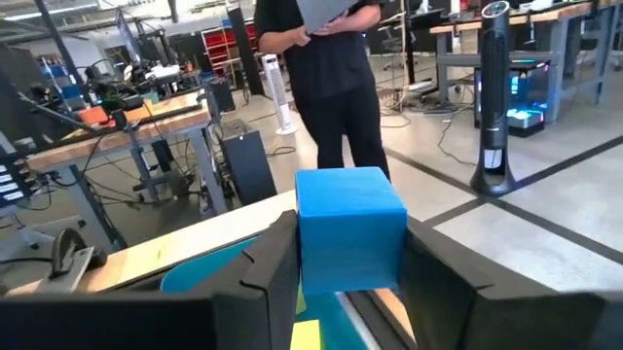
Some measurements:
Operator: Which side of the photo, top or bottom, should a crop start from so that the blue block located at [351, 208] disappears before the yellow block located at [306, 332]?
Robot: top
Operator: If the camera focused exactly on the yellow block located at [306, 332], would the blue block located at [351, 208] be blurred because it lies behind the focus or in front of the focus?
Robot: in front of the focus
